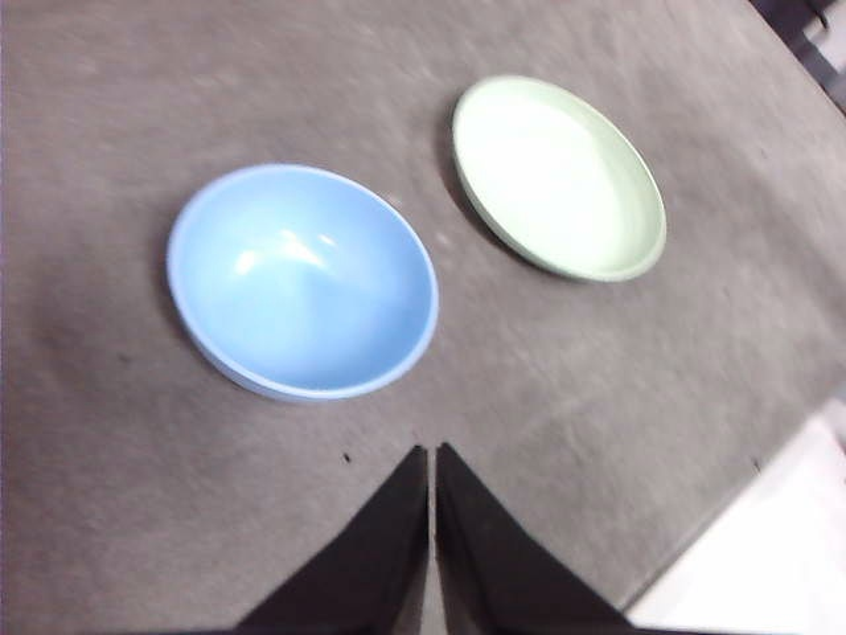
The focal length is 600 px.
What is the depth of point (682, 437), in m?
0.441
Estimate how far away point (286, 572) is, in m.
0.287
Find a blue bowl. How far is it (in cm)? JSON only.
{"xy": [306, 281], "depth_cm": 35.3}
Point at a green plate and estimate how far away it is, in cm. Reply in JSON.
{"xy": [558, 176], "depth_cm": 51.7}
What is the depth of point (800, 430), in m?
0.503
